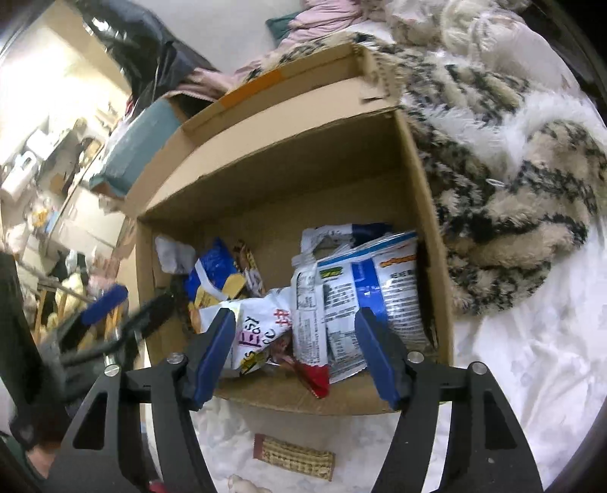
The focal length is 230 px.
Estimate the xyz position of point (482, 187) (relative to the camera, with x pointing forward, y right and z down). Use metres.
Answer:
(0.158, 0.175, -0.060)

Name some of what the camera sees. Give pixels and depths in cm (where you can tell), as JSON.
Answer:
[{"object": "white bag", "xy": [258, 326], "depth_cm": 17.3}, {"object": "wrapped biscuit bar", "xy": [294, 457]}, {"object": "furry striped blanket", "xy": [512, 190]}, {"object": "open cardboard box", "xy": [266, 171], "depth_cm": 18.2}]

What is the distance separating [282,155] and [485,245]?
17.3 cm

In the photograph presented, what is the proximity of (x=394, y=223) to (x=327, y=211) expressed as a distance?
0.069 m

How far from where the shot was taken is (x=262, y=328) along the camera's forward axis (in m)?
0.174

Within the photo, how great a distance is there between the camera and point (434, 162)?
0.181 metres

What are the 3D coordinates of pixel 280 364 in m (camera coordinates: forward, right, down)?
(0.181, -0.011, 0.094)

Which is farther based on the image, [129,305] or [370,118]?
[129,305]

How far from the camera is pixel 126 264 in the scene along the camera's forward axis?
1762 mm

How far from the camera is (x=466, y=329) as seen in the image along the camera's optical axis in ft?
0.525

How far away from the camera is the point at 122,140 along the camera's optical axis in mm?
461

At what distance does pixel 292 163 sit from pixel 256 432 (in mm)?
282

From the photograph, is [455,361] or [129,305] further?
[129,305]

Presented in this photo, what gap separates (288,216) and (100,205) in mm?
945

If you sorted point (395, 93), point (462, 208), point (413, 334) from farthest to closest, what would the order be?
point (462, 208)
point (413, 334)
point (395, 93)

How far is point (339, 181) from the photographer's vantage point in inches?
8.72

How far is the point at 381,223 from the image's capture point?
0.675 ft

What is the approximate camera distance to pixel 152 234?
0.244 meters
